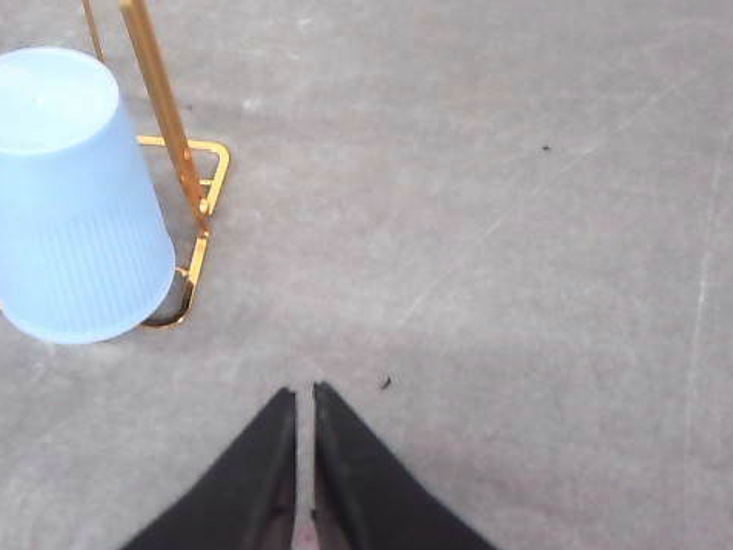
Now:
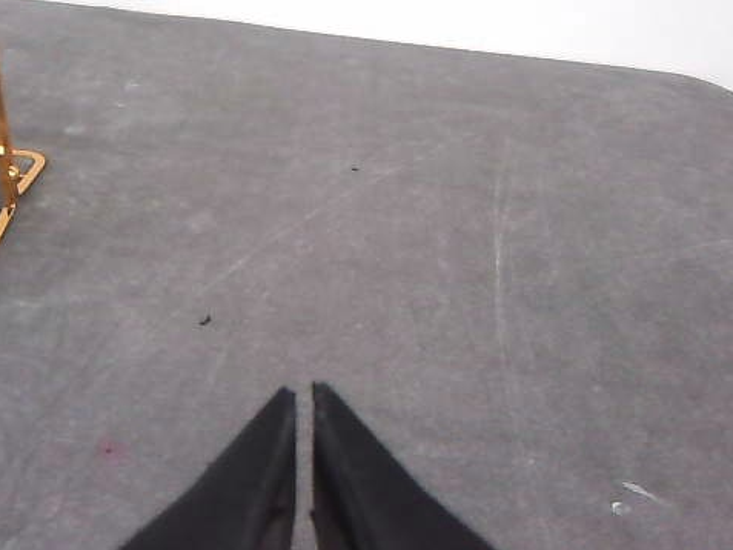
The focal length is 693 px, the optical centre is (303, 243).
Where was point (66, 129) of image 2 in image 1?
[245, 104]
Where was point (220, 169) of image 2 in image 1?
[399, 158]
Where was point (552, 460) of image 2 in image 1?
out of view
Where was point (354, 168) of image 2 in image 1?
[545, 146]
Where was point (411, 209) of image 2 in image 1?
[607, 215]
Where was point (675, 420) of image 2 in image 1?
out of view
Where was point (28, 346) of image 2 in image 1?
[234, 410]
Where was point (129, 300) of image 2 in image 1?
[317, 354]
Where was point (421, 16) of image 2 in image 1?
out of view
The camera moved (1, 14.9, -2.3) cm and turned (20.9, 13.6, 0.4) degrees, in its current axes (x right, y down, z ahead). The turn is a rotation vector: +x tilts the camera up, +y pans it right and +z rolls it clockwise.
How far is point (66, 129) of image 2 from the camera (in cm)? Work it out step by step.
Same point in image 1: (245, 104)
Lens distortion: small
Corrected for the turn = (245, 104) rotated by (-20.9, -13.6, -0.4) degrees = (72, 361)
Parallax in y = 361 - 129 = 232 px
Pixels from centre = 361 - 243 = 118 px
Depth = (focal length * move down - pixels from centre * move ahead) / parallax = (693 * 14.9 - 118 * (-2.3)) / 232 = (10325.7 - (-271.4)) / 232 = 10597.1 / 232 = 45.7 cm
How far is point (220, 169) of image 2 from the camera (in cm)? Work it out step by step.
Same point in image 1: (399, 158)
Lens distortion: small
Corrected for the turn = (399, 158) rotated by (-20.9, -13.6, -0.4) degrees = (232, 416)
Parallax in y = 416 - 169 = 247 px
Pixels from centre = 416 - 243 = 173 px
Depth = (focal length * move down - pixels from centre * move ahead) / parallax = (693 * 14.9 - 173 * (-2.3)) / 247 = (10325.7 - (-397.9)) / 247 = 10723.6 / 247 = 43.4 cm
